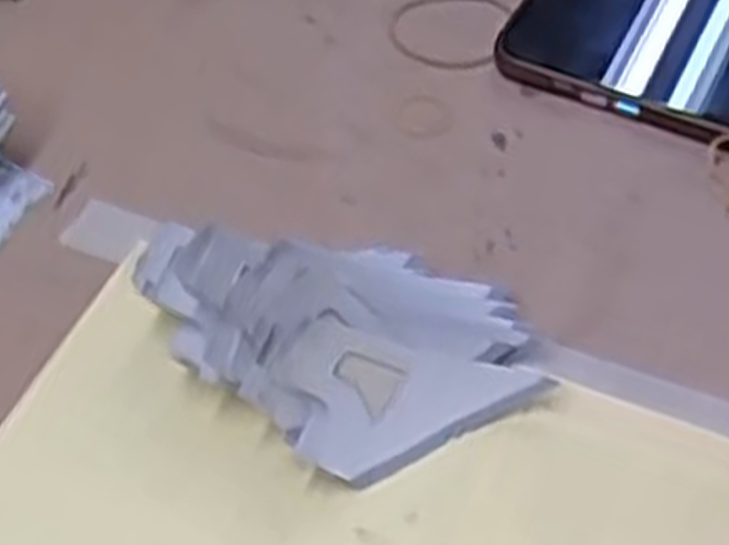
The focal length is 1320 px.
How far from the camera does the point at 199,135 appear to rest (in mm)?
523

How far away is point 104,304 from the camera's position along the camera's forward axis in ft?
1.523

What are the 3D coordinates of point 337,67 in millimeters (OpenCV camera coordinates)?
(-11, -84, 537)

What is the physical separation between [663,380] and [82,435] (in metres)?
0.192

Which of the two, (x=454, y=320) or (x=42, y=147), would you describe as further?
(x=42, y=147)

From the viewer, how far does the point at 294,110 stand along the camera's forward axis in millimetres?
525

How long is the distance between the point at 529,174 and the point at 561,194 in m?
0.015

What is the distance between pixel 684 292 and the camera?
0.455m

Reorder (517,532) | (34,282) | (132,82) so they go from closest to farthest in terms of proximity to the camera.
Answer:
(517,532), (34,282), (132,82)

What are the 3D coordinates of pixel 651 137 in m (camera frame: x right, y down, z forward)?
(0.109, -0.051, 0.499)

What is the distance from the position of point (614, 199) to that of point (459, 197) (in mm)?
57

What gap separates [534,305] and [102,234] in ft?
0.542

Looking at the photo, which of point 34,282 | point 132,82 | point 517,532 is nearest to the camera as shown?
point 517,532

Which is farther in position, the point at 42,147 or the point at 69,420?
the point at 42,147

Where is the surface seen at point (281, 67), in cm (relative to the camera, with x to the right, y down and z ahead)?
(-3.5, -8.5, 54.2)

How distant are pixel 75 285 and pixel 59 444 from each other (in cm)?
6.8

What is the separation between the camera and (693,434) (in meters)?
0.424

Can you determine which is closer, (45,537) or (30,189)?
(45,537)

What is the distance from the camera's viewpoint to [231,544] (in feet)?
1.357

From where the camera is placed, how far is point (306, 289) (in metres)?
0.416

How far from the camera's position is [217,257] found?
42.8 centimetres

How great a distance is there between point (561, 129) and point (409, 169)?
0.200 ft

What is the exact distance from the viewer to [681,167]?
491 mm
